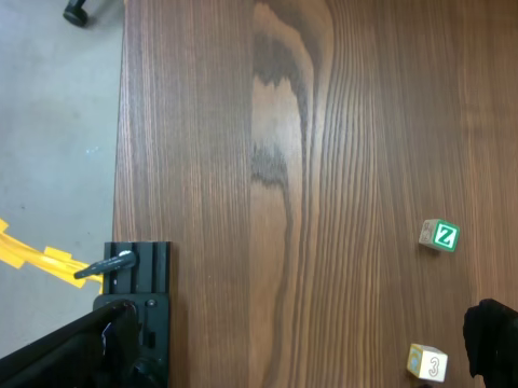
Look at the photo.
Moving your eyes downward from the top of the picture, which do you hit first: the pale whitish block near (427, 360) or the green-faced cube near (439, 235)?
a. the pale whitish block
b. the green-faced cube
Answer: b
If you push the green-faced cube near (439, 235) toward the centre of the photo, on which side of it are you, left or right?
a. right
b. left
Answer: a
